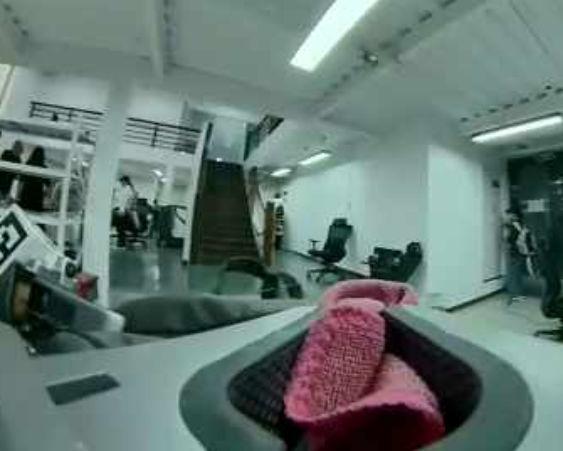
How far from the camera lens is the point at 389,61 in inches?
69.97

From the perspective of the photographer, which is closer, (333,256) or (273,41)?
(273,41)

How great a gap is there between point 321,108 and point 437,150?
1768 millimetres

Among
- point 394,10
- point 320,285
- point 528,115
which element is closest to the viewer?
point 394,10

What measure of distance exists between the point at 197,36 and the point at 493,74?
3.203 metres

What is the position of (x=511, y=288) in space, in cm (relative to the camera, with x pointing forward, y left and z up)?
(309.7, -365.5, -124.3)

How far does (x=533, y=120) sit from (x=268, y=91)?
3.422m

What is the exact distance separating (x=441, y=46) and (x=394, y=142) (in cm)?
194.5

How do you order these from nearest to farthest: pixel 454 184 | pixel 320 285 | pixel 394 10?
pixel 394 10
pixel 454 184
pixel 320 285

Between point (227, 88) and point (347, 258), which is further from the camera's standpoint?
point (347, 258)

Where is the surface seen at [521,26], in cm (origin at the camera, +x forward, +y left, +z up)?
(103.8, -185.3, 159.8)

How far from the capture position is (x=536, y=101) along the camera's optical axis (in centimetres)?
185.8

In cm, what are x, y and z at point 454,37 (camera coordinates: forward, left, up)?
(148.2, -142.9, 163.7)

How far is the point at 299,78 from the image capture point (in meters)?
2.787

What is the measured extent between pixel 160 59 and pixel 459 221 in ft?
14.283

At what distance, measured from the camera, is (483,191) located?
333.3cm

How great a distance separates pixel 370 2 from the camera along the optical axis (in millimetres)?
1030

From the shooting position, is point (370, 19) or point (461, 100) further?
point (461, 100)

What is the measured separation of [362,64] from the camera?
225.8cm

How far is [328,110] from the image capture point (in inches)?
120.62

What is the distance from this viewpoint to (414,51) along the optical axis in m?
1.590

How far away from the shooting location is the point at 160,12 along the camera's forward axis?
1.754 m

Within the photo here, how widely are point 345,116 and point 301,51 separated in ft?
7.129
